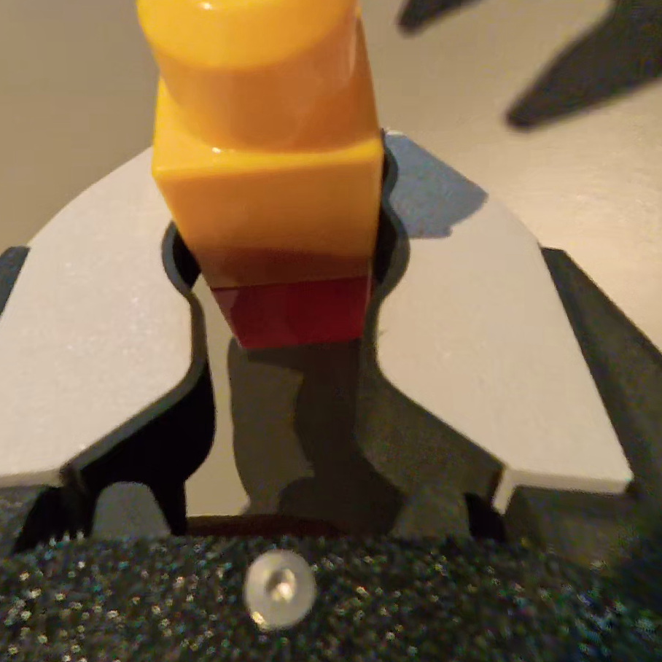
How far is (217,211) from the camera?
0.085m

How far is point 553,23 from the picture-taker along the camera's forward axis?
0.137m

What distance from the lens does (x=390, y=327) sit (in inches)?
3.29

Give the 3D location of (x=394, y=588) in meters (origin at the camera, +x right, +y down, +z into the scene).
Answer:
(0.005, 0.021, 0.058)

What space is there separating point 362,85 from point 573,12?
0.094 metres

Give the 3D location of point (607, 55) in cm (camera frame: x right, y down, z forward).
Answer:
(6.4, -6.5, 13.1)

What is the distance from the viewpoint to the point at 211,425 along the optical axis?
0.267 feet

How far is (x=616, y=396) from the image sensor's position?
7.9cm

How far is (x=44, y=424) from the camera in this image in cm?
6.9

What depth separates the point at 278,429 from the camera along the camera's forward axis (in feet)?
0.528

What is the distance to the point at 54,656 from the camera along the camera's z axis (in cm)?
5.2

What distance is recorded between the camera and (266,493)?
16.1 centimetres

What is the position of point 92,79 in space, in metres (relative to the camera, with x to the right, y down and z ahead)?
(-0.097, -0.101, 0.214)
